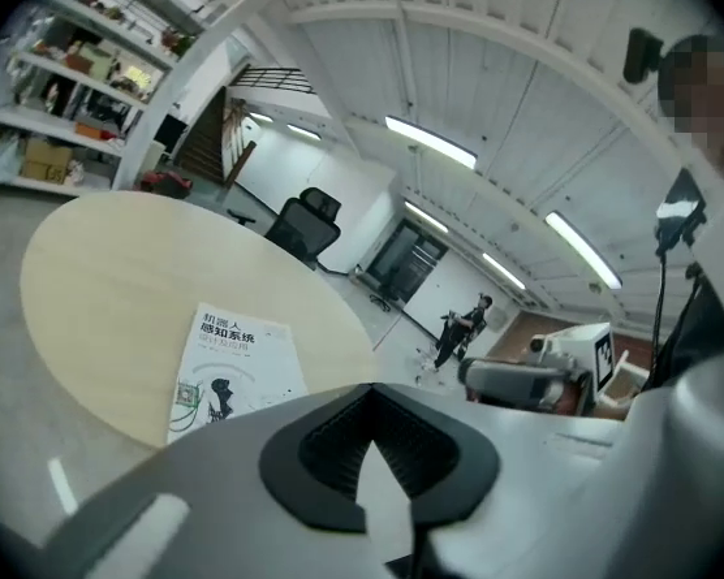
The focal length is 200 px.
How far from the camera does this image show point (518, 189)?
2.03m

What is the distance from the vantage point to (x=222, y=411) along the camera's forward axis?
0.615ft

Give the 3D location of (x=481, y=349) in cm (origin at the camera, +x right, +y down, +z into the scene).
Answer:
(330.2, 166.0, 484.3)

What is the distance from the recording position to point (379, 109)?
2.39 meters

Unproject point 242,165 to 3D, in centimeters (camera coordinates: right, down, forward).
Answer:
(-281.2, -293.4, 380.2)

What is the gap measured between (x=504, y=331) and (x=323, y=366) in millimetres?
5955

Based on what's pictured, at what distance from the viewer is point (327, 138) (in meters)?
4.38

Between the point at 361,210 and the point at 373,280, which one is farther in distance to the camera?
the point at 373,280

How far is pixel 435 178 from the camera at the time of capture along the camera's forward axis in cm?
332.1

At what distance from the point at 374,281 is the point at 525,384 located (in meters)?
5.14

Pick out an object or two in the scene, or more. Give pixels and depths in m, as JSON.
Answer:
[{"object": "book", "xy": [232, 370], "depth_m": 0.249}]

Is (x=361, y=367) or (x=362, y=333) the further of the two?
(x=362, y=333)

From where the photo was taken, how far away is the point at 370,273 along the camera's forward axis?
5273 millimetres

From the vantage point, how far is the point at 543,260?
9.585 ft

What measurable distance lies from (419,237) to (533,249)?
8.830 feet

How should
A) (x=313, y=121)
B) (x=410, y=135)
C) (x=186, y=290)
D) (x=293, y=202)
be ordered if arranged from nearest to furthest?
1. (x=186, y=290)
2. (x=293, y=202)
3. (x=410, y=135)
4. (x=313, y=121)

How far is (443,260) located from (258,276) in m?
5.05

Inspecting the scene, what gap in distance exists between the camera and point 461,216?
401.5cm
